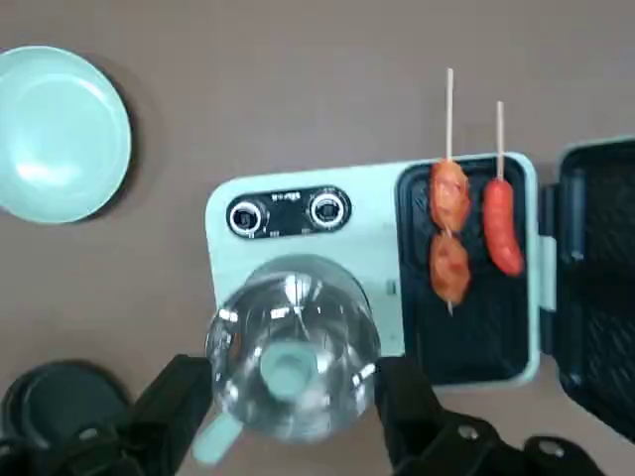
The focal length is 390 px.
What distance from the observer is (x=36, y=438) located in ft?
1.68

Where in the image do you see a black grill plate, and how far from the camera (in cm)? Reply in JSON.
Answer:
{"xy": [486, 327], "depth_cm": 42.2}

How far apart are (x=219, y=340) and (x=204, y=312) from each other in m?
0.17

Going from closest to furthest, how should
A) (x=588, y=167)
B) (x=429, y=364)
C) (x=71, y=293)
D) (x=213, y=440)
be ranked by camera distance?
(x=588, y=167) → (x=213, y=440) → (x=429, y=364) → (x=71, y=293)

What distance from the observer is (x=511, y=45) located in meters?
0.43

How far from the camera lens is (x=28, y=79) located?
44.5 centimetres

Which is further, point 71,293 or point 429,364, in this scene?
point 71,293

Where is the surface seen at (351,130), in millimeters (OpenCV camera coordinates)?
(36, -131, 450)

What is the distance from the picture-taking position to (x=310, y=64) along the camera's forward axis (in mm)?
441

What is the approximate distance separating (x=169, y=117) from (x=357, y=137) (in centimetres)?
22.5

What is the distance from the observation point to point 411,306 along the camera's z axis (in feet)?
1.38

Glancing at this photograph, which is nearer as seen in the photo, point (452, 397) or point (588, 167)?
point (588, 167)

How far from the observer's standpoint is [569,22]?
0.42 m

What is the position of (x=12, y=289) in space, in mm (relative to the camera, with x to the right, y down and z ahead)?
(-398, 61, 491)

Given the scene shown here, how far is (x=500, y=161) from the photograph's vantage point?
0.39 meters

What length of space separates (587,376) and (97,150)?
58.5 cm

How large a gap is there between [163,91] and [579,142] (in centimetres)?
49.1

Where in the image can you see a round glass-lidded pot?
(294, 348)

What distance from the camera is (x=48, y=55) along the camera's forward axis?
433 mm
